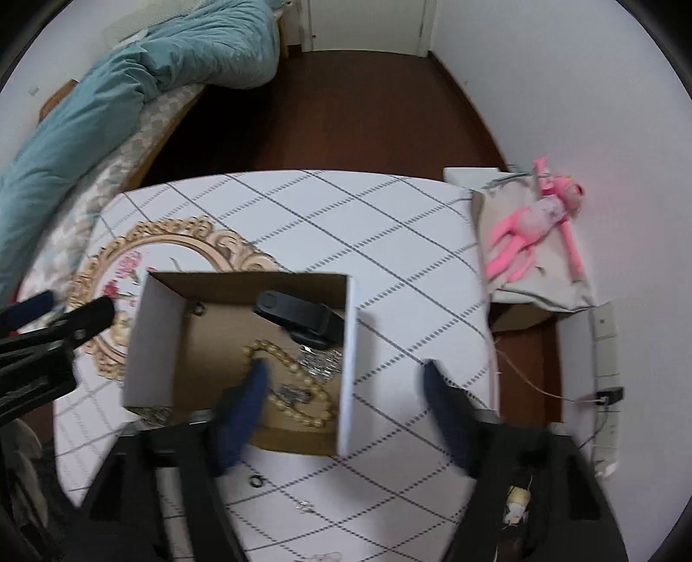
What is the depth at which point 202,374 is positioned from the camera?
22.2 centimetres

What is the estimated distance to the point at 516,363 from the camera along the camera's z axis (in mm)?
637

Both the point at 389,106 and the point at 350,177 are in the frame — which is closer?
the point at 350,177

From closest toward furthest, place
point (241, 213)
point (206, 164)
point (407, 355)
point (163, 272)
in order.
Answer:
point (163, 272)
point (407, 355)
point (241, 213)
point (206, 164)

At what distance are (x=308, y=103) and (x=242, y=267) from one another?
1.194 metres

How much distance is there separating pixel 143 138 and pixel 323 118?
0.820 metres

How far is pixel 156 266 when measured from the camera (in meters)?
0.262

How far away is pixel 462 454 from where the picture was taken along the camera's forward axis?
68mm

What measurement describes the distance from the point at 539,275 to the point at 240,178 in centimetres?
64.6

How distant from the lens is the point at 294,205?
28.6 centimetres

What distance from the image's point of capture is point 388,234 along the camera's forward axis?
27.2cm

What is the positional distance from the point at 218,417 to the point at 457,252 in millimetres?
264

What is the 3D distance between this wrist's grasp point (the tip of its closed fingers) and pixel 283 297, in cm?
8.4

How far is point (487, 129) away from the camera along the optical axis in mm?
898

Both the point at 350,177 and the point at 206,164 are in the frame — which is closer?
the point at 350,177

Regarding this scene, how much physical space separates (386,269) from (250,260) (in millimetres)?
138

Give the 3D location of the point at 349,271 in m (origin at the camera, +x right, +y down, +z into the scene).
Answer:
(0.005, -0.021, 0.258)

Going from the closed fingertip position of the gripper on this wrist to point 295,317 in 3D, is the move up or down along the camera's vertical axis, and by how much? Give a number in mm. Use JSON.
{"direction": "up", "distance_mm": 20}

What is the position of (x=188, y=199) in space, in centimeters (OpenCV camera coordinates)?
(-20.6, -12.5, 29.5)

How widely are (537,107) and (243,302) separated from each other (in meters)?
0.995

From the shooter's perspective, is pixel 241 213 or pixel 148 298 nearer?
pixel 148 298

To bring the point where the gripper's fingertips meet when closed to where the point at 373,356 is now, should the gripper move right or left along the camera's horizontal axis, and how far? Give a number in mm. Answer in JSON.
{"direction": "right", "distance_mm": 25}

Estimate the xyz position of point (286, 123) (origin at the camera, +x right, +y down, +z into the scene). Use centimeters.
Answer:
(-25.2, -74.8, 98.3)

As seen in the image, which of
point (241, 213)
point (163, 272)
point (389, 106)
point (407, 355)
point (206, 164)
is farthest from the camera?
point (389, 106)

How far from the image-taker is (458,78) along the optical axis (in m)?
1.045

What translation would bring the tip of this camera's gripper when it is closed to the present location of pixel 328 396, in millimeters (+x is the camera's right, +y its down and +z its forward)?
(-14, 50, 86)

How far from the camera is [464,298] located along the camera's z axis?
247 mm
